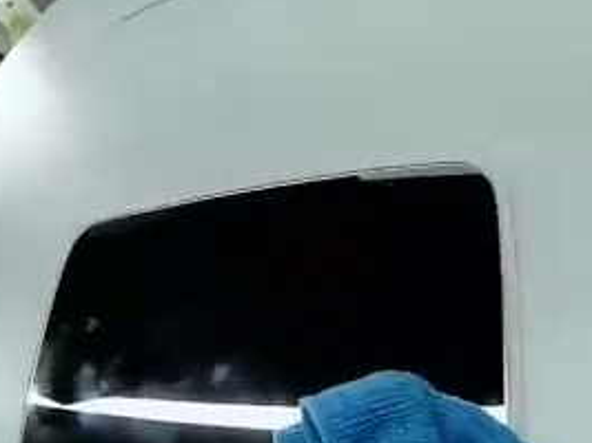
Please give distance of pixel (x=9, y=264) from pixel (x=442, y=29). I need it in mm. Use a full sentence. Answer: The distance of pixel (x=9, y=264) from pixel (x=442, y=29) is about 324 mm.
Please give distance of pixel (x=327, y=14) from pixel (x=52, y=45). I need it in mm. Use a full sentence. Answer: The distance of pixel (x=327, y=14) from pixel (x=52, y=45) is about 534 mm.
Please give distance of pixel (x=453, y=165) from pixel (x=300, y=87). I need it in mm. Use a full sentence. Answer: The distance of pixel (x=453, y=165) from pixel (x=300, y=87) is about 112 mm.
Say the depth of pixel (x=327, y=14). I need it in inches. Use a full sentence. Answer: In this image, the depth of pixel (x=327, y=14) is roughly 11.8 in.
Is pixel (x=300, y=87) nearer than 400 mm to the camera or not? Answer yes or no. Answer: Yes
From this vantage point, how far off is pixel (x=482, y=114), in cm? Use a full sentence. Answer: From the viewpoint of this photo, pixel (x=482, y=114) is 19.3 cm away.
